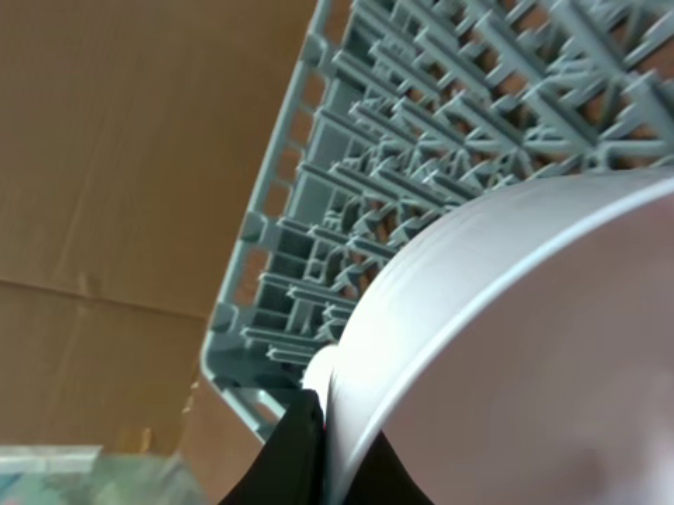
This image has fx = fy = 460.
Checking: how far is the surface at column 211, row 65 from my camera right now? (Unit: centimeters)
I'd say 59.9 cm.
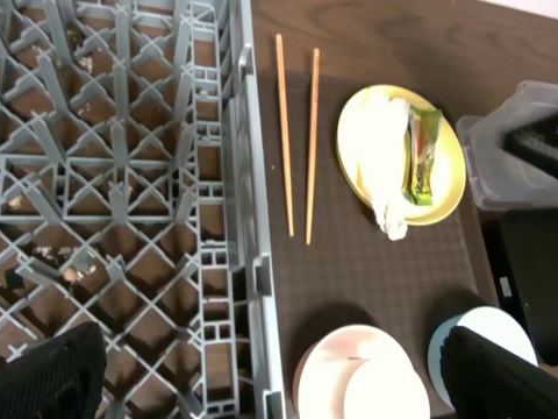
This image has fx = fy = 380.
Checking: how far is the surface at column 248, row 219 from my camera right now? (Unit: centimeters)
I'd say 31.3 cm.
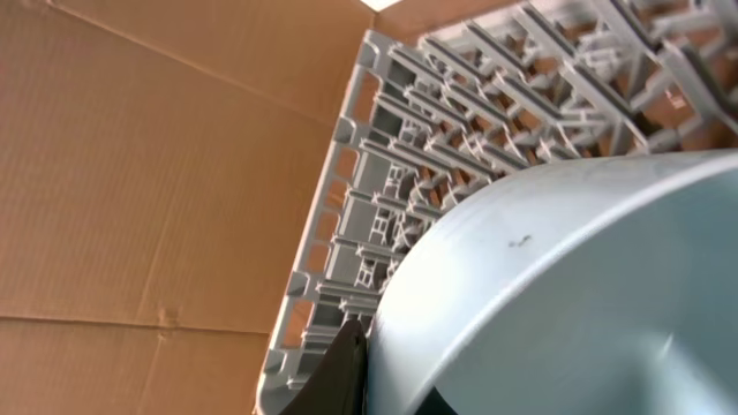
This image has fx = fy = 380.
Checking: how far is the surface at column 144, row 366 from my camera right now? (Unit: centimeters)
I'd say 55.0 cm.
